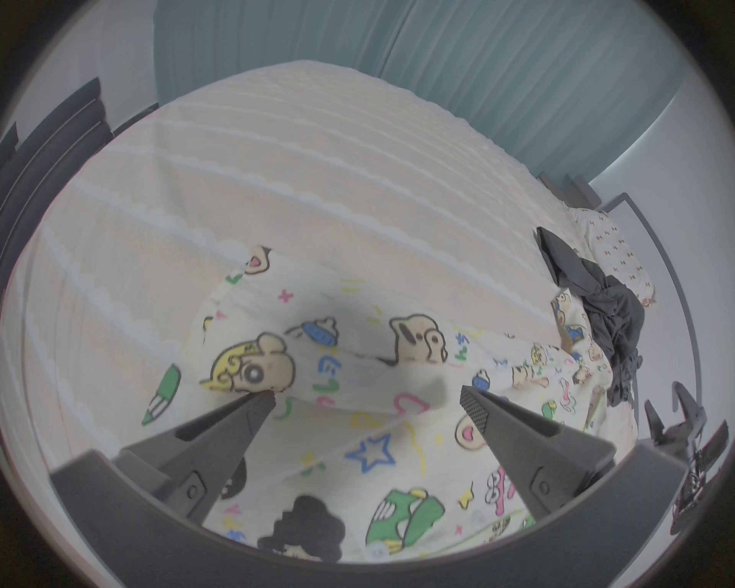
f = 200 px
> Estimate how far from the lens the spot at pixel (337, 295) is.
12.4 centimetres
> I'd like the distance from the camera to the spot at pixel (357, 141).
23.9 centimetres
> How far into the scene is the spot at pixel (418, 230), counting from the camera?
19.3 centimetres
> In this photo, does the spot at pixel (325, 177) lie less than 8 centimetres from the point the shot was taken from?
no
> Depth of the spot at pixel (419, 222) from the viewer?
20.0 centimetres
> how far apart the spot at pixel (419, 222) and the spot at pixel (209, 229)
19.3 centimetres
